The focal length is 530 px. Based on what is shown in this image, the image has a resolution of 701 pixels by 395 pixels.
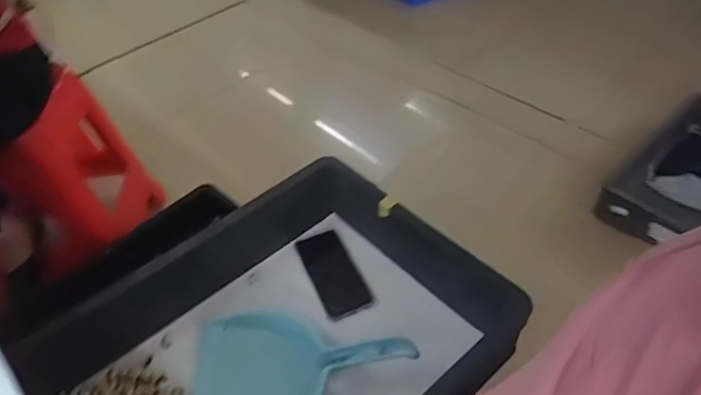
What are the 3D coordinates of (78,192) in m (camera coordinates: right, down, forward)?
(-0.644, -0.012, 1.256)

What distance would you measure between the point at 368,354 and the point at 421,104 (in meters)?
1.95

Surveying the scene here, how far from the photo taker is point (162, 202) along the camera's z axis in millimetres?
1538

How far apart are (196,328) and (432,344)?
337 mm

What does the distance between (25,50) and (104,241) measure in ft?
1.50

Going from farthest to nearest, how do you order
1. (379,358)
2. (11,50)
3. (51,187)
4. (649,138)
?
(649,138) → (51,187) → (11,50) → (379,358)

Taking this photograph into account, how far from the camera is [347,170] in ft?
2.67

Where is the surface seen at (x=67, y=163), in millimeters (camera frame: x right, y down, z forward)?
(-654, -78, 1230)

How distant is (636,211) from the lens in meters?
1.34

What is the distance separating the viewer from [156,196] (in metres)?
1.52

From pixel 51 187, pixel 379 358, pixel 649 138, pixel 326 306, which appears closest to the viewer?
pixel 379 358

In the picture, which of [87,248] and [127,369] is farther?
[87,248]

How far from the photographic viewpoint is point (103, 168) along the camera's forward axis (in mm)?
1420

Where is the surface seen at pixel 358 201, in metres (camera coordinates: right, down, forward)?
(0.013, 0.006, 0.819)

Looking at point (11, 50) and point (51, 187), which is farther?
point (51, 187)

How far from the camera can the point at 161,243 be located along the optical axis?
1304 millimetres

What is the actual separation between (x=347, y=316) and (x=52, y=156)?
83.4cm

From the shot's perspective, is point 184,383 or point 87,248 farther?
point 87,248

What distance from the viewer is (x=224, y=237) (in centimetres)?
78.2

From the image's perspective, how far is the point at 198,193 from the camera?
4.118ft

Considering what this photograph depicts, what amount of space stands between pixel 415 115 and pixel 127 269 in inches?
64.92

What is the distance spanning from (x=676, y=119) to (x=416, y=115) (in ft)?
4.21

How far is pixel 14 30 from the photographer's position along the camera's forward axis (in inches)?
42.51
